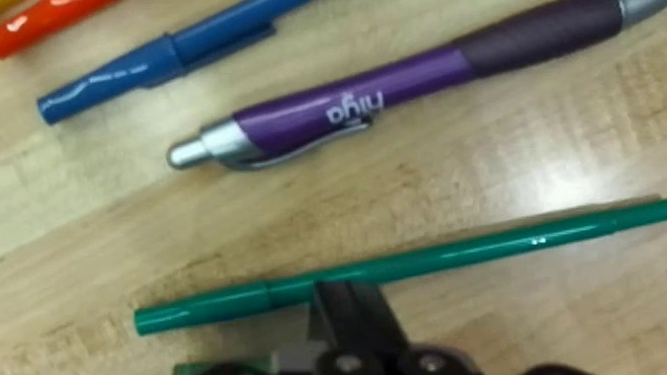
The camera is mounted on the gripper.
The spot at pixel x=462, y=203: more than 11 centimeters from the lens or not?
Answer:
yes
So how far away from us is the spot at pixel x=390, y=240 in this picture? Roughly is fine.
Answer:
approx. 22 centimeters
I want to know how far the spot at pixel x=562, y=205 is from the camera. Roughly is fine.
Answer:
approx. 22 centimeters
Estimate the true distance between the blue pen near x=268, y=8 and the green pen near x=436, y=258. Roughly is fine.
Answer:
approx. 8 centimeters
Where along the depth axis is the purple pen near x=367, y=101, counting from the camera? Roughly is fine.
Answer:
approx. 19 centimeters
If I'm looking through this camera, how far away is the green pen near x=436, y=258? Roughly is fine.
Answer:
approx. 21 centimeters
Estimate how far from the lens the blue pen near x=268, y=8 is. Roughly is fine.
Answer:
approx. 19 centimeters
